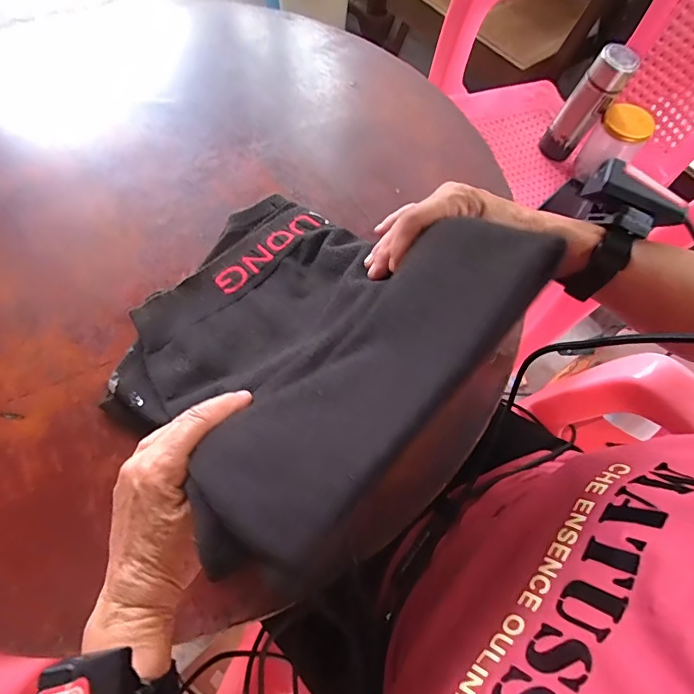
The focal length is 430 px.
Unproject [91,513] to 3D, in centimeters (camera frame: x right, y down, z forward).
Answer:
(-21.6, 14.1, 36.8)

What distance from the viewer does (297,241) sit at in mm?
446

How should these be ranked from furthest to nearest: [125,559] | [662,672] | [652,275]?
1. [652,275]
2. [125,559]
3. [662,672]

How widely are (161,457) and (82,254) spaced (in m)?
0.309

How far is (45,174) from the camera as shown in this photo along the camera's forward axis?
0.489 metres

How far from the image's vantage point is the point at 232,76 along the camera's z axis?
587 millimetres

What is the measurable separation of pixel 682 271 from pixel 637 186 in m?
0.077

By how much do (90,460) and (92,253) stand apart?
0.709ft

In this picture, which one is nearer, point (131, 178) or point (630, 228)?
point (630, 228)

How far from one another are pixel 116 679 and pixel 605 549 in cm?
24.4

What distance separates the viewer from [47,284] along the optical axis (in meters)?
0.445

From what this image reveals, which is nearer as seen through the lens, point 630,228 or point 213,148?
point 630,228

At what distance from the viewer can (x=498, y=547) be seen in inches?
11.14

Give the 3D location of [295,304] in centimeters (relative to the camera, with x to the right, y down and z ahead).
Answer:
(-4.8, -4.0, 40.8)

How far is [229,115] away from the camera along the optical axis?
0.561 metres

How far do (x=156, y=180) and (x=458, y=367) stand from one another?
17.80 inches

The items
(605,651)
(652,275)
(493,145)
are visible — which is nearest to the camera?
(605,651)

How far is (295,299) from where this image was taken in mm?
413

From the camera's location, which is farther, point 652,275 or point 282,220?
point 282,220

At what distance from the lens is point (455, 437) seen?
1.421ft

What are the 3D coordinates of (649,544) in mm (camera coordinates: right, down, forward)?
(143, 93, 205)

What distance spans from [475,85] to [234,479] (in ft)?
3.536

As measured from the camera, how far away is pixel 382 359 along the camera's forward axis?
0.261 meters
